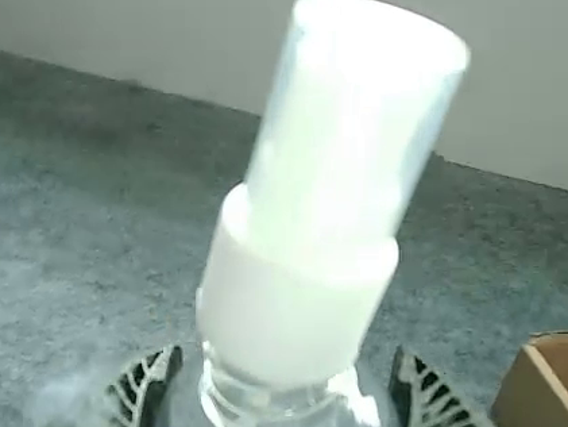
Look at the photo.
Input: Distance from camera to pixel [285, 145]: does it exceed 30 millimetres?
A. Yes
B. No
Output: A
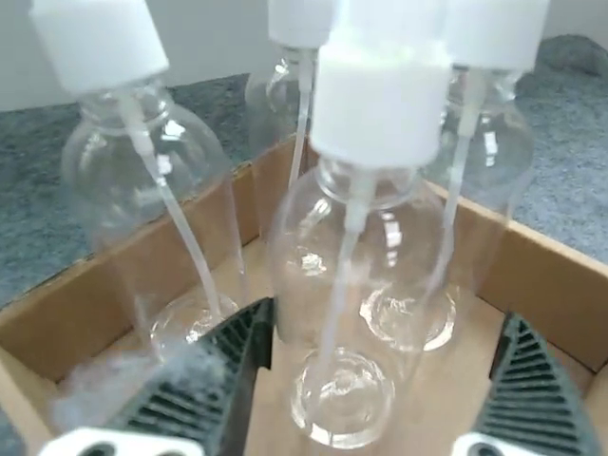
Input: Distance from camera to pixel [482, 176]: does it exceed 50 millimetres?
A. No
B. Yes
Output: B
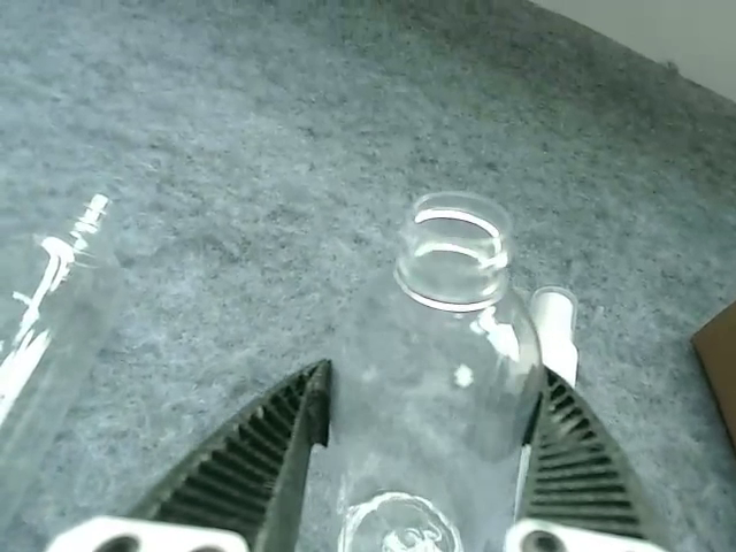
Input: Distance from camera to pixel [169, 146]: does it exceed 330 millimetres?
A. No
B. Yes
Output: A
